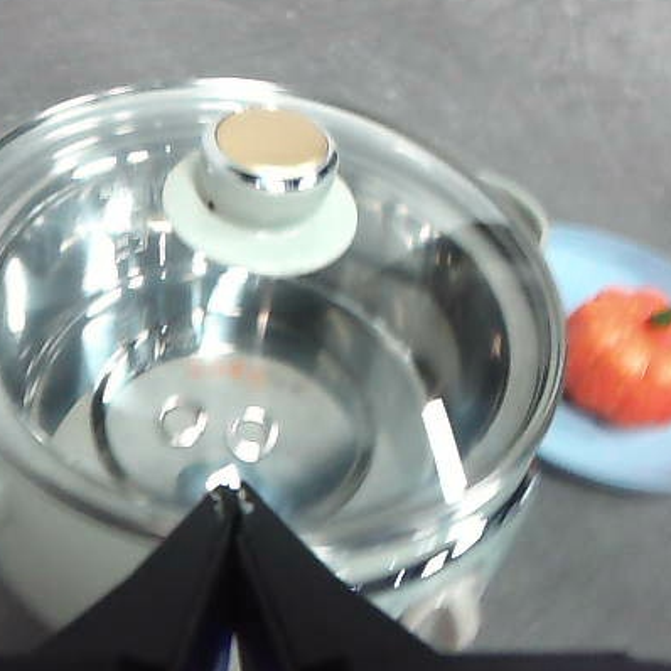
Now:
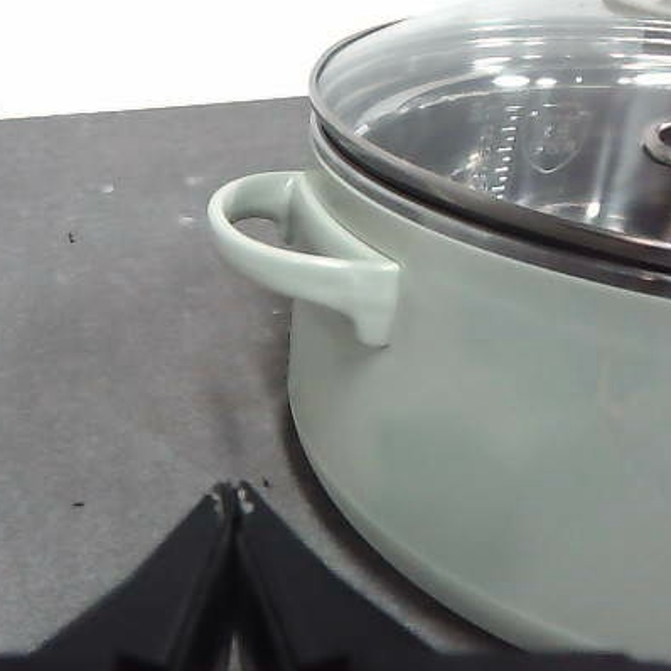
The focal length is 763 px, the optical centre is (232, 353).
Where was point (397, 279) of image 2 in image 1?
[1, 494]
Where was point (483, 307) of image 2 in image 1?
[62, 528]
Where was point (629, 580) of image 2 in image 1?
hidden
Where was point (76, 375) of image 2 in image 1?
out of view
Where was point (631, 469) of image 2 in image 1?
hidden
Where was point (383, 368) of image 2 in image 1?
[11, 533]
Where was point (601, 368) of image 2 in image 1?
hidden
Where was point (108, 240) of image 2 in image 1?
out of view
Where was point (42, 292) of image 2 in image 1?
out of view
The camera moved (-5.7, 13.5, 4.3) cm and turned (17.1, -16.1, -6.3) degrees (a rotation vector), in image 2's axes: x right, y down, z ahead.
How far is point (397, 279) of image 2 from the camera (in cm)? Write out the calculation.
Match in image 1: (1, 494)
Lens distortion: small
Corrected for the turn = (1, 494) rotated by (-17.1, 16.1, 6.3) degrees = (184, 721)
Disparity in y = 721 - 279 = 442 px
Pixels from centre = 721 - 353 = 368 px
Depth = (focal length * move down - pixels from centre * move ahead) / disparity = (763 * 13.5 - 368 * 4.3) / 442 = (10300.5 - 1582.4) / 442 = 8718.1 / 442 = 19.7 cm
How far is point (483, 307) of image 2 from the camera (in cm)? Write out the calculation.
Match in image 1: (62, 528)
Lens distortion: small
Corrected for the turn = (62, 528) rotated by (-17.1, 16.1, 6.3) degrees = (240, 775)
Disparity in y = 775 - 307 = 468 px
Pixels from centre = 775 - 353 = 422 px
Depth = (focal length * move down - pixels from centre * move ahead) / disparity = (763 * 13.5 - 422 * 4.3) / 468 = (10300.5 - 1814.6) / 468 = 8485.9 / 468 = 18.1 cm
